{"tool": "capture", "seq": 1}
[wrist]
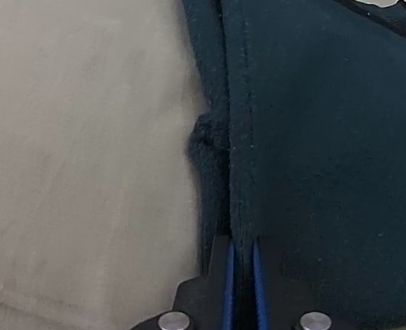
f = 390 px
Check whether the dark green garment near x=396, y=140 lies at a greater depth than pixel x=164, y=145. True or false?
true
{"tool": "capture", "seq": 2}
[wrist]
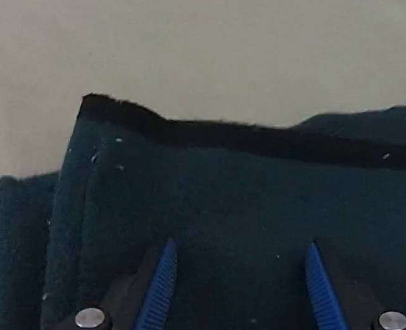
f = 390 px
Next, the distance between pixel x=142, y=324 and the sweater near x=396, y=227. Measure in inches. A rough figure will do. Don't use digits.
four inches
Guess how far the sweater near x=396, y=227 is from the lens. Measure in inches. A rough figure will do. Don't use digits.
six inches
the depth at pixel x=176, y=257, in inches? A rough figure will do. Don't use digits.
five inches
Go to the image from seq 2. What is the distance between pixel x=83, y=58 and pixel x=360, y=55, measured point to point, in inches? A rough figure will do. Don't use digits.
seven inches
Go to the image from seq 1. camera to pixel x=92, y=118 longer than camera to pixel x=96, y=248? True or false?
true
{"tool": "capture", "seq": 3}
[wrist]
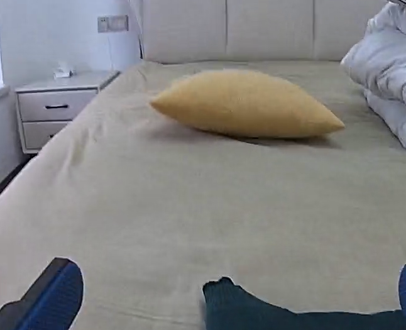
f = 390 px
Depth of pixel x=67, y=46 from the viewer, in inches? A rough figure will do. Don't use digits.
eighty-seven inches
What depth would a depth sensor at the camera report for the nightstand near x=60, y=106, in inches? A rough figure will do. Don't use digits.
seventy-two inches
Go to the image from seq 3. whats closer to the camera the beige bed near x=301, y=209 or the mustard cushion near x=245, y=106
the beige bed
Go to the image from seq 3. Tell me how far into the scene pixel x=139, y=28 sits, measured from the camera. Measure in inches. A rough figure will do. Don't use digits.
seventy-eight inches
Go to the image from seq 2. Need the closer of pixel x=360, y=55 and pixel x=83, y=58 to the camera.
pixel x=83, y=58
